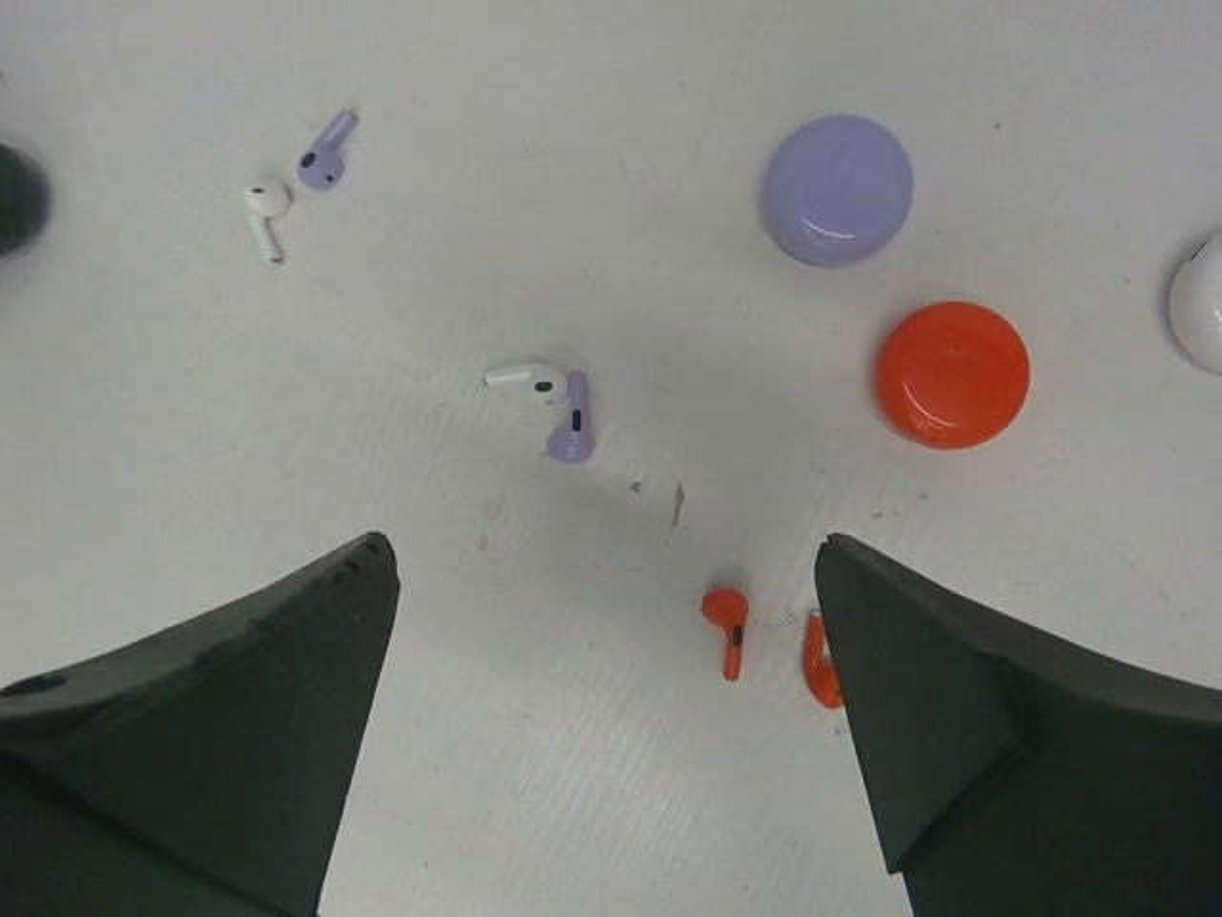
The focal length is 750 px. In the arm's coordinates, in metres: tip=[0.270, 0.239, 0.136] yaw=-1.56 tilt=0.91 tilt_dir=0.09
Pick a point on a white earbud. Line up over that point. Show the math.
White earbud: pixel (548, 383)
Where the gripper would land: (643, 522)
Offset right in the image ~ -0.032 m
Offset up in the image ~ 0.049 m
Image right, in the arm's axes = (cos(yaw), sin(yaw)) = (cos(-1.56), sin(-1.56)) = (0.011, -1.000)
Image up, in the arm's axes = (-sin(yaw), cos(yaw)) = (1.000, 0.011)
Move = offset right * image right + offset up * image up = -0.032 * (0.011, -1.000) + 0.049 * (1.000, 0.011) = (0.049, 0.033) m
Target = tip + move = (0.270, 0.239) + (0.049, 0.033) = (0.319, 0.272) m
Distance to move = sqrt(0.049**2 + 0.033**2) = 0.059 m
Lined up before the move (within 0.02 m)? 0.059 >= 0.02, so no
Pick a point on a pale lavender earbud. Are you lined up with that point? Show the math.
Pale lavender earbud: pixel (319, 170)
Where the gripper would land: (643, 522)
Offset right in the image ~ -0.119 m
Offset up in the image ~ 0.129 m
Image right, in the arm's axes = (cos(yaw), sin(yaw)) = (cos(-1.56), sin(-1.56)) = (0.011, -1.000)
Image up, in the arm's axes = (-sin(yaw), cos(yaw)) = (1.000, 0.011)
Move = offset right * image right + offset up * image up = -0.119 * (0.011, -1.000) + 0.129 * (1.000, 0.011) = (0.128, 0.120) m
Target = tip + move = (0.270, 0.239) + (0.128, 0.120) = (0.398, 0.359) m
Distance to move = sqrt(0.128**2 + 0.120**2) = 0.175 m
Lined up (within 0.02 m)? 0.175 >= 0.02, so no
